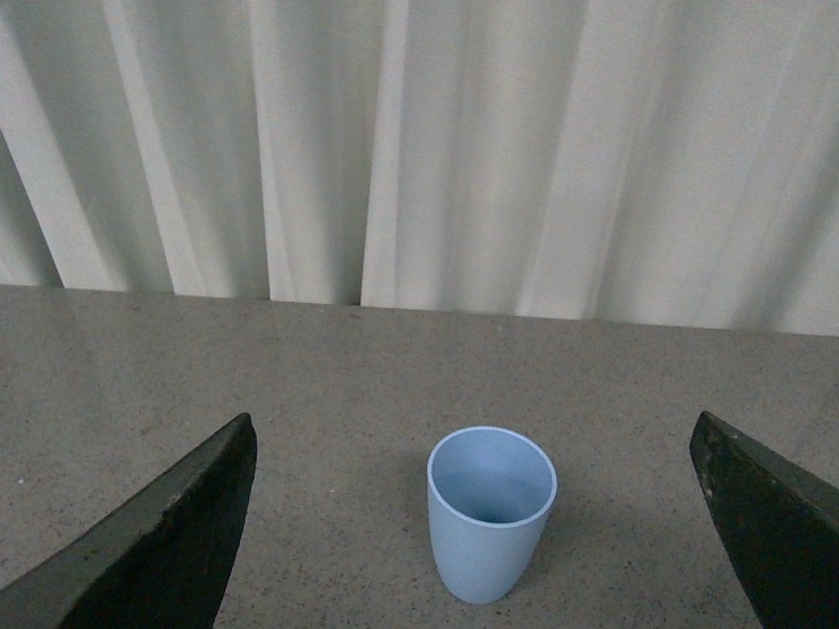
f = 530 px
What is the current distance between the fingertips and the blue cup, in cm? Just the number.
29.4
